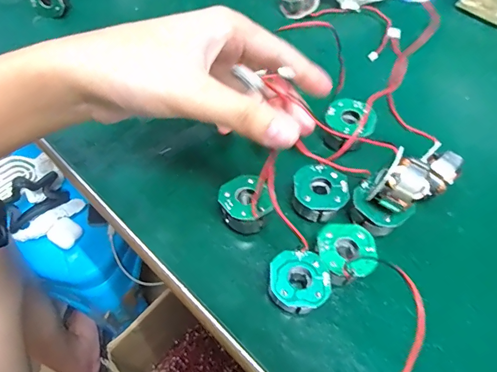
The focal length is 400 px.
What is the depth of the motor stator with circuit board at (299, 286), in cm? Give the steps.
Endpoints: (299, 250), (299, 315)
Physical size: about 3.5 cm
Size in the image = 315 - 250 = 65 px
Depth = focal length * physical size / size in the image = 400 * 3.5 / 65 = 21.5 cm
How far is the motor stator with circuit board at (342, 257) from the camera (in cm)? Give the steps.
Endpoints: (315, 251), (377, 251)
Physical size: about 3.5 cm
Size in the image = 377 - 315 = 62 px
Depth = focal length * physical size / size in the image = 400 * 3.5 / 62 = 22.6 cm
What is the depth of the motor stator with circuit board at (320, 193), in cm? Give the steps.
Endpoints: (320, 164), (320, 223)
Physical size: about 3.6 cm
Size in the image = 223 - 164 = 59 px
Depth = focal length * physical size / size in the image = 400 * 3.6 / 59 = 24.4 cm
